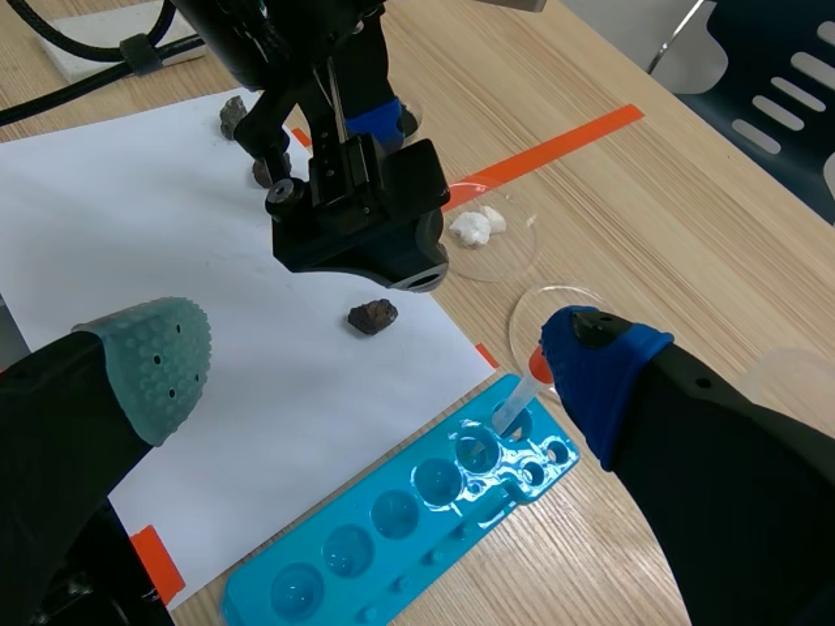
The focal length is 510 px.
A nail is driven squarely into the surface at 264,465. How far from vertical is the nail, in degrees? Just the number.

0

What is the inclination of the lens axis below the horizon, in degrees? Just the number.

58

